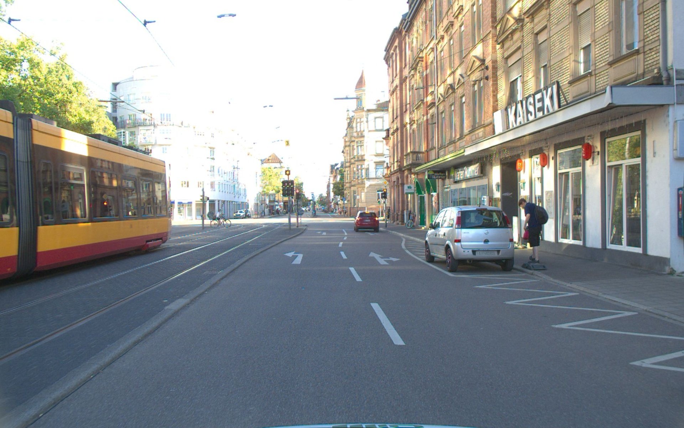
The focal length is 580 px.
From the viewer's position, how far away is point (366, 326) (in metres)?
7.65

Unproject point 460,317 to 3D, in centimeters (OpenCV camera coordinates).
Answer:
(162, 147, 829)

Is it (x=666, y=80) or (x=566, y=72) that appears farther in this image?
(x=566, y=72)

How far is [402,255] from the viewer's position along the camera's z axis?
1923 centimetres

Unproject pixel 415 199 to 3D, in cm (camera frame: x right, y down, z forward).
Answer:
(550, -88, 4682)

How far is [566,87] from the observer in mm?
18069

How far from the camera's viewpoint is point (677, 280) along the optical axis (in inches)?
456

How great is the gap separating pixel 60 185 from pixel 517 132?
13181 mm

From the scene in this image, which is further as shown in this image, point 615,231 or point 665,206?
point 615,231

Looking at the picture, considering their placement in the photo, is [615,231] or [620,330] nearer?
[620,330]

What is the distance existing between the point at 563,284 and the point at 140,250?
14.2m

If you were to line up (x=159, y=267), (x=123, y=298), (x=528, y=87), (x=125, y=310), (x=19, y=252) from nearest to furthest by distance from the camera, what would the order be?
(x=125, y=310) → (x=123, y=298) → (x=19, y=252) → (x=159, y=267) → (x=528, y=87)

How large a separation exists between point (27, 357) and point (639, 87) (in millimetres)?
12426

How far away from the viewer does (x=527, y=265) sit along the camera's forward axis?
14853 mm

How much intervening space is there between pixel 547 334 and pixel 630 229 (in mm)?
9471

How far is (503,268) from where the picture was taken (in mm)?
14990

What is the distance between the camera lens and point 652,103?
12.9 metres

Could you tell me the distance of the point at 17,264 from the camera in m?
10.9

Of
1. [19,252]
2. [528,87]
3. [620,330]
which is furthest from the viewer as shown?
[528,87]

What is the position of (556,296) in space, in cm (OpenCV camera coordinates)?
(382, 149, 1050)

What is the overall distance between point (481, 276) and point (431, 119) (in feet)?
88.7

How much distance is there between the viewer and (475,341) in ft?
22.3

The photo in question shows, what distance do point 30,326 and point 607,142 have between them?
14013 mm
